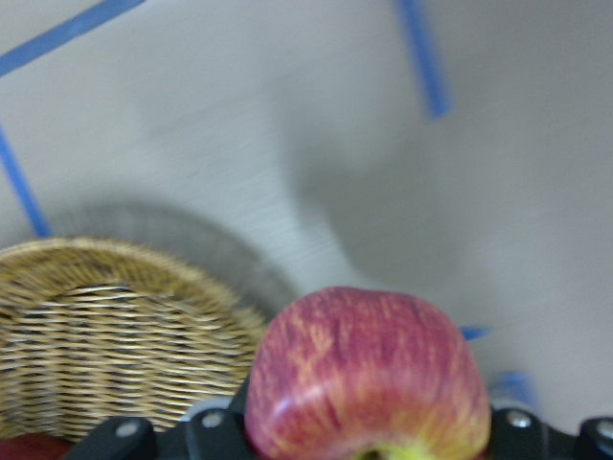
The camera sees pixel (8, 31) at a depth of 0.24 m.
Of the pair pixel (349, 67) and pixel (446, 353), the one farther out is pixel (349, 67).
Between pixel (130, 78) and pixel (323, 384), the one that lies farther from the camera is pixel (130, 78).
The z-distance from the camera to pixel (256, 235) is 0.25 m.
Between pixel (256, 235) and pixel (8, 31), the distance is 0.17 m.
From where the picture was taken, pixel (478, 228) is about 0.24 m away.
The distance of pixel (130, 78) from pixel (349, 67) is about 0.12 m.
